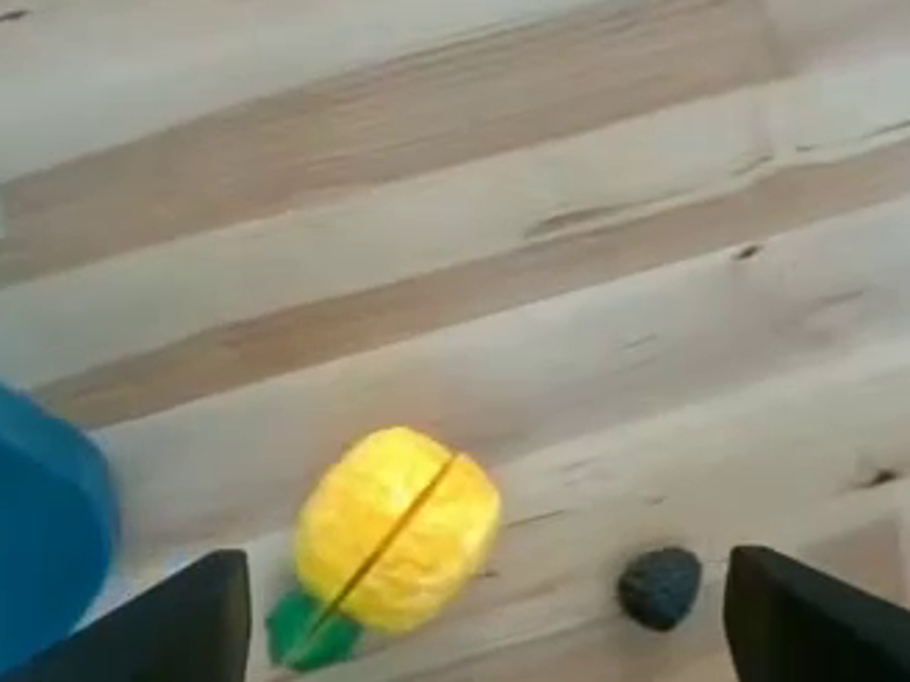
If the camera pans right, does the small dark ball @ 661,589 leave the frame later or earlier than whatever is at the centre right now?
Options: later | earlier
later
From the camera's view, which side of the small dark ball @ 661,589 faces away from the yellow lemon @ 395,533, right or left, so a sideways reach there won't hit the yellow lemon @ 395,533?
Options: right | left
right
